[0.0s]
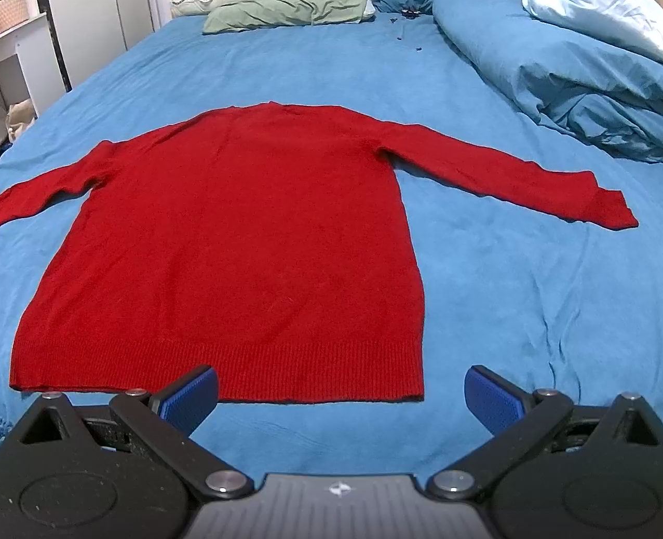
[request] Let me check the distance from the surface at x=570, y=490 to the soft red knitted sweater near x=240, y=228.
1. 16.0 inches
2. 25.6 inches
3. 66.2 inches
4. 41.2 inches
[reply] 1
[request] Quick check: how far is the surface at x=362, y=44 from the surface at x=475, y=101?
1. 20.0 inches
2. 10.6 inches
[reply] 1
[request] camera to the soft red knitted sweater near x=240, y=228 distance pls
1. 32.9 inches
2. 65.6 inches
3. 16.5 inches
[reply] 3
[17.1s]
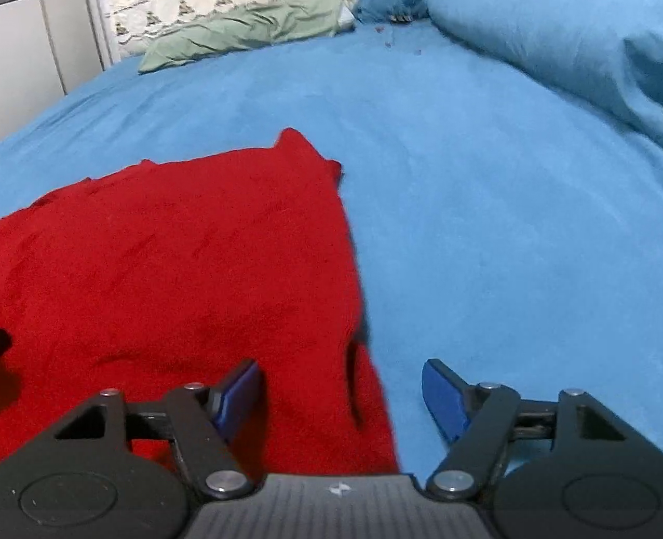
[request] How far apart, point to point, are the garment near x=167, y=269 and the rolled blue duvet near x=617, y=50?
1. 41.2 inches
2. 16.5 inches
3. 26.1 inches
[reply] 2
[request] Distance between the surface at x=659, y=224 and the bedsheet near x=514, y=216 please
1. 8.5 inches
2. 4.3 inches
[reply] 2
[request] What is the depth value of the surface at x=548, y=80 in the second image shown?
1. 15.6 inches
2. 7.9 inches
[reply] 1
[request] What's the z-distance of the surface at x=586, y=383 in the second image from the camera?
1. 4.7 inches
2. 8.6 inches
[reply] 1
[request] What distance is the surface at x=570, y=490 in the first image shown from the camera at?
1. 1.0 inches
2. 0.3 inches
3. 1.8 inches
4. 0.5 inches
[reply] 3
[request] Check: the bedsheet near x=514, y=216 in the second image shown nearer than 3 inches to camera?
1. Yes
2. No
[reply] 2
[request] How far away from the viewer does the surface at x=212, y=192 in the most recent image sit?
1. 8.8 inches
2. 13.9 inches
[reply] 1
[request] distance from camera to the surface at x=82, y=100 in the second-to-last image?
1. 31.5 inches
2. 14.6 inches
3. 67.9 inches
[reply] 1
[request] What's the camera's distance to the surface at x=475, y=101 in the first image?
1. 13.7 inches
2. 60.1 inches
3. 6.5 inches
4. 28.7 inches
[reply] 4
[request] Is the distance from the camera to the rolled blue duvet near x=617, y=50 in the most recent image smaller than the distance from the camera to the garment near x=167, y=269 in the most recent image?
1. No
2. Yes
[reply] 1
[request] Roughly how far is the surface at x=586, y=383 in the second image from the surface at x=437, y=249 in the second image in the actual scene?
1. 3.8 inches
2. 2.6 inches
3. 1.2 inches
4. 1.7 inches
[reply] 1
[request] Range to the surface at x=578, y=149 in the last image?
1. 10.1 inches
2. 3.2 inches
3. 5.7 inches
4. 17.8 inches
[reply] 1
